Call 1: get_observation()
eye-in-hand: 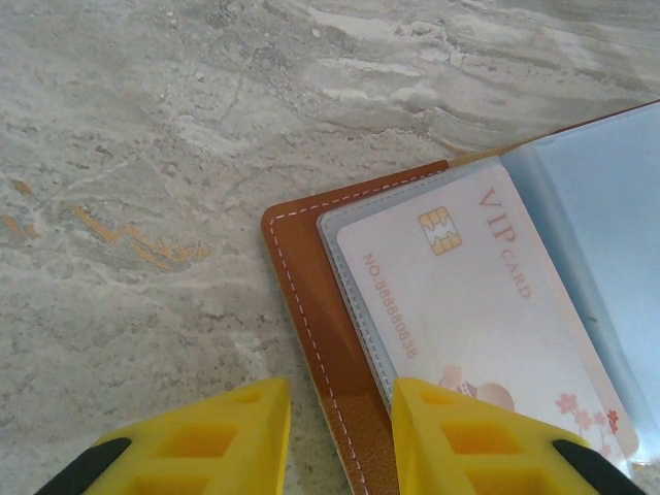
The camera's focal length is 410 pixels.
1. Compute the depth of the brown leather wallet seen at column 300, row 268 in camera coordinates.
The distance between the lens and the brown leather wallet seen at column 300, row 268 is 4 inches.
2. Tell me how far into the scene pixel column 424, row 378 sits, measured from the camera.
Pixel column 424, row 378 appears at a camera distance of 4 inches.
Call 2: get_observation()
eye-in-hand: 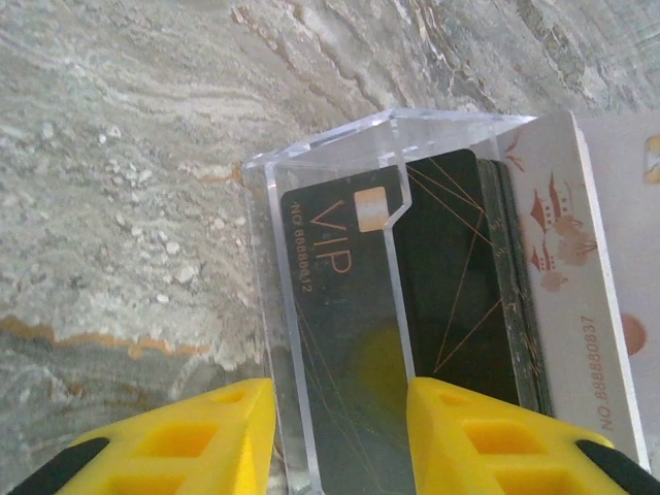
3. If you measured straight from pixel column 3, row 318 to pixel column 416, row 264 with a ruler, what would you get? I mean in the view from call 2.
Between pixel column 3, row 318 and pixel column 416, row 264, the distance is 4 inches.
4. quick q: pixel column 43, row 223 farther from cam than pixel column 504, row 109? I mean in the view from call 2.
No
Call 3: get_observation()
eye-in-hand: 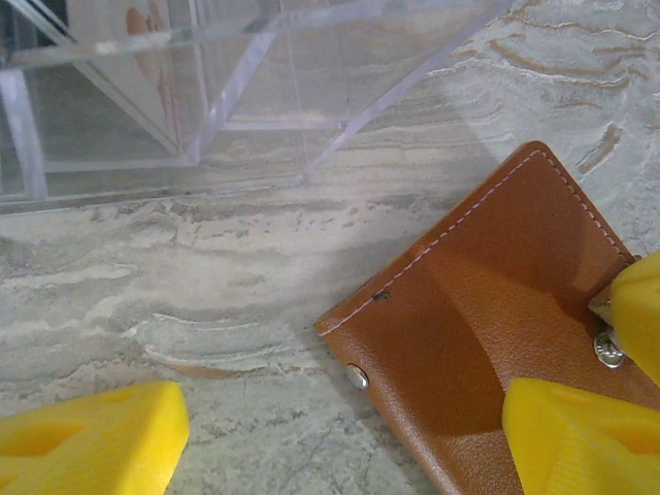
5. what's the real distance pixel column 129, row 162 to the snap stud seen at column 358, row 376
Straight-line distance, pixel column 129, row 162 to the snap stud seen at column 358, row 376: 3 inches.
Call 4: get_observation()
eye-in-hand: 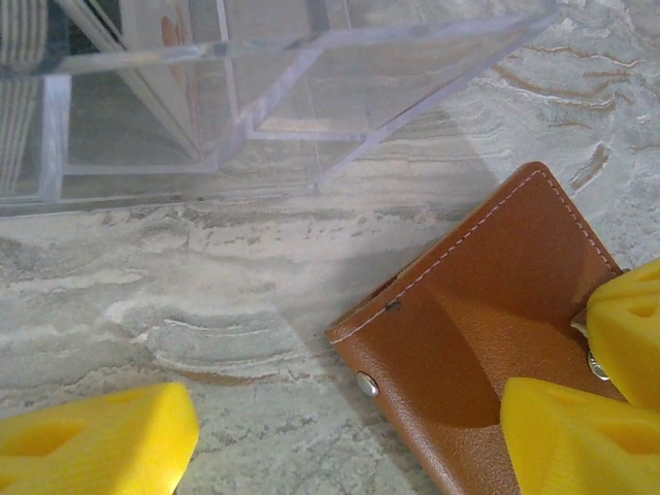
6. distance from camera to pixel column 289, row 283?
From the lens, pixel column 289, row 283 is about 4 inches away.
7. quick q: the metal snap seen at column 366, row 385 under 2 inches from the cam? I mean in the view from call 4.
No
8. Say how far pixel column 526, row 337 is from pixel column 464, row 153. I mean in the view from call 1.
Measured in 3D, the distance from pixel column 526, row 337 to pixel column 464, row 153 is 2 inches.
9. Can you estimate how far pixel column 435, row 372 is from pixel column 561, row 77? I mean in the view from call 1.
Between pixel column 561, row 77 and pixel column 435, row 372, the distance is 5 inches.
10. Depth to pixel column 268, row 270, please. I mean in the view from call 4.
The picture puts pixel column 268, row 270 at a depth of 4 inches.
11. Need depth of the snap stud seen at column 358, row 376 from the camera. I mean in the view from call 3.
The distance between the lens and the snap stud seen at column 358, row 376 is 4 inches.
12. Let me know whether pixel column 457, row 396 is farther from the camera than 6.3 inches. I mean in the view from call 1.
No
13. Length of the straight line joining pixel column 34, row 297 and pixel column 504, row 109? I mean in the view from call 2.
From pixel column 34, row 297 to pixel column 504, row 109 it is 9 inches.
